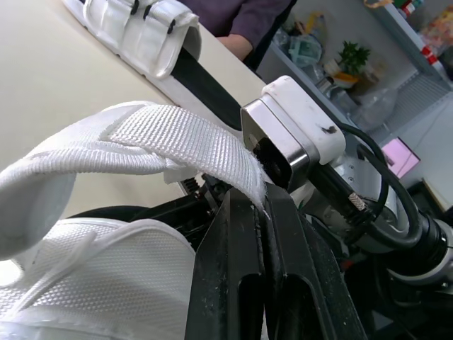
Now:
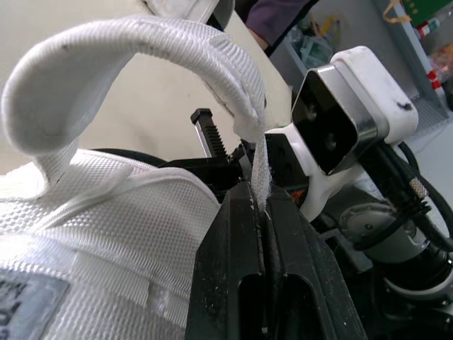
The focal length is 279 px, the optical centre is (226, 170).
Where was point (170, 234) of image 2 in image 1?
[134, 296]
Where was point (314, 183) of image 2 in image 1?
hidden
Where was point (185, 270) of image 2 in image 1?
[148, 327]
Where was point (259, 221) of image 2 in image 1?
on the gripper
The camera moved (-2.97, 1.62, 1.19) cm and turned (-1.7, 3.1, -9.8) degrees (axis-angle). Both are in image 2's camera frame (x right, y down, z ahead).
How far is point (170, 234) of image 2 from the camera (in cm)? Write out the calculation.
Same point in image 1: (134, 296)
Lens distortion: small
With the camera's turn undone = (134, 296) rotated by (1.7, -3.1, 9.8) degrees = (98, 270)
Disparity in x = 98 − 170 = -72 px
Pixels from centre = 98 − 226 = -128 px
Depth = (focal length × move right − pixels from centre × move ahead) / disparity = (279 × (-2.97) − (-128) × 1.19) / (-72) = (-828.63 − (-152.32)) / (-72) = -676.31 / (-72) = 9.4 cm
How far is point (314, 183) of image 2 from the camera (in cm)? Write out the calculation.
Same point in image 1: hidden, so can't triangulate
Depth by eye ≈ 15.1 cm
